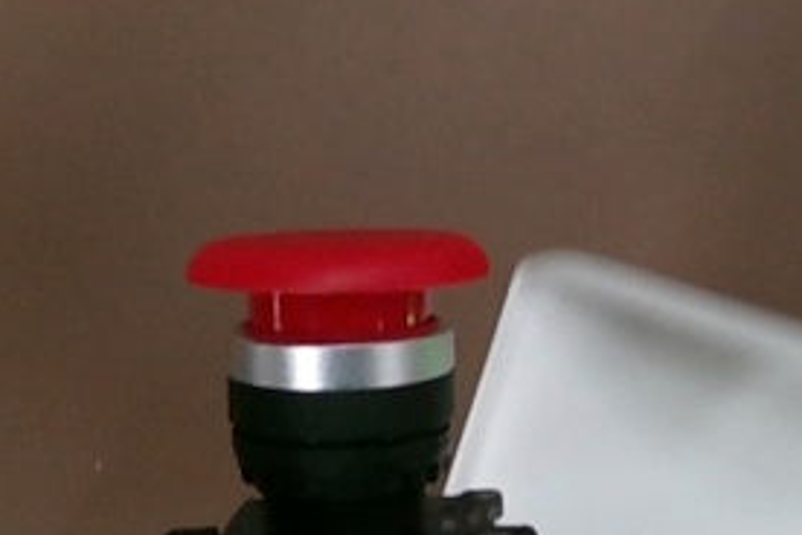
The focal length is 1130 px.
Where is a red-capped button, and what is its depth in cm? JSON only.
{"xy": [321, 286], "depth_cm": 13.9}
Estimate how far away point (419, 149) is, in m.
0.385
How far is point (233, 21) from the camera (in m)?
0.389
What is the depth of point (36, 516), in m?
0.392
